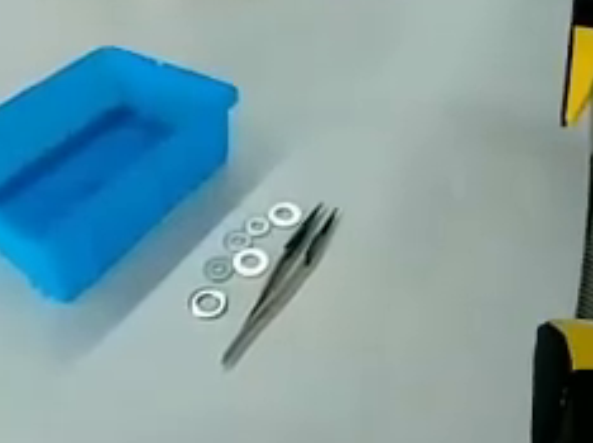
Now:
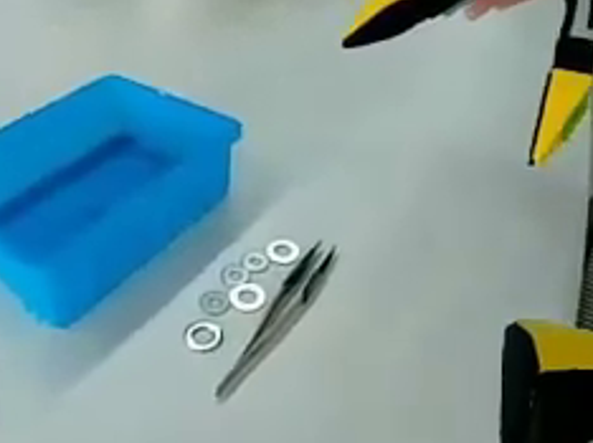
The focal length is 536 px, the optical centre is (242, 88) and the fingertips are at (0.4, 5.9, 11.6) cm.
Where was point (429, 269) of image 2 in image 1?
[433, 229]
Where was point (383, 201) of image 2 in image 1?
[384, 160]
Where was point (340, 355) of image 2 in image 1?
[346, 319]
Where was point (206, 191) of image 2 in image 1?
[204, 158]
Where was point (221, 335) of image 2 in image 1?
[226, 301]
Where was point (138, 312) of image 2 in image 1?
[142, 282]
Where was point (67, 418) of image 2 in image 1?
[73, 392]
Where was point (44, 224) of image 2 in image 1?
[44, 199]
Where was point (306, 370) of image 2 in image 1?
[313, 337]
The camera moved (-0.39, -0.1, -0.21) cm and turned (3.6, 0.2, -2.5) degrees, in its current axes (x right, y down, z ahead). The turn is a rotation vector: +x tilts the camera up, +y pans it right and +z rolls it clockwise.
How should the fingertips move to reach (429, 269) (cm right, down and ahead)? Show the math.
Match in image 1: (433, 229)
Lens distortion: too large to triangulate
Estimated depth ≈ 29.5 cm
Right of the camera ≈ 11.2 cm
Down from the camera ≈ 10.9 cm
Offset = (right, down, depth) - fingertips = (11.2, 10.9, 29.5) - (0.4, 5.9, 11.6) = (10.8, 5.0, 17.9) cm
Would closing now pinch that exact spot? no
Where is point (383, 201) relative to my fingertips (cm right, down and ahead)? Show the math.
Match in image 1: (384, 160)
Lens distortion: small
Corrected for the turn = (384, 160) rotated by (-3.6, -0.2, 2.5) degrees = (379, 201)
Disparity in x = 379 - 383 = -4 px, too small to triangulate
Estimated depth ≈ 35.3 cm
Right of the camera ≈ 9.7 cm
Down from the camera ≈ 7.7 cm
Offset = (right, down, depth) - fingertips = (9.7, 7.7, 35.3) - (0.4, 5.9, 11.6) = (9.3, 1.8, 23.7) cm
Would closing now pinch that exact spot? no
